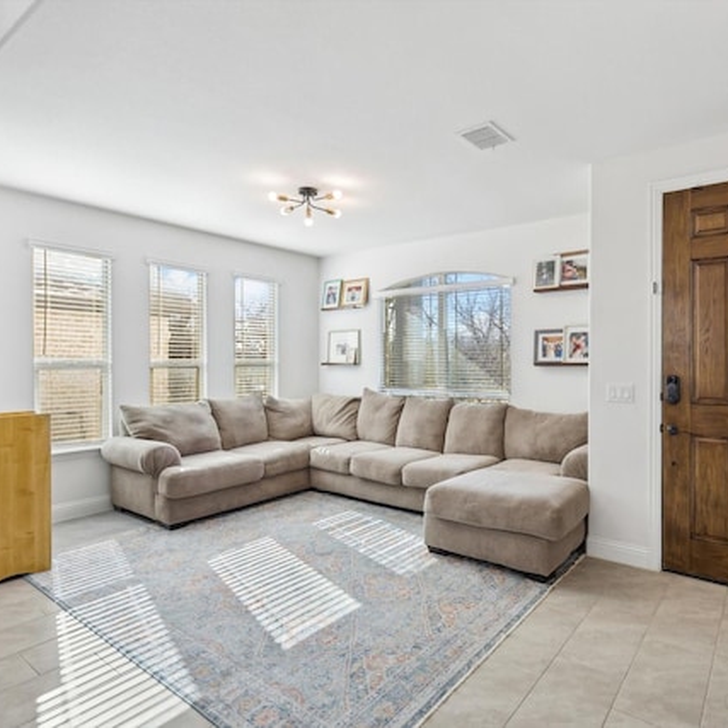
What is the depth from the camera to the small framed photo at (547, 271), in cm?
461.3
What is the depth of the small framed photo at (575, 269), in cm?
445.7
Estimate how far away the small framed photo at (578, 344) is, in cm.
446.5
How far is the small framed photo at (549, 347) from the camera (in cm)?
461.7
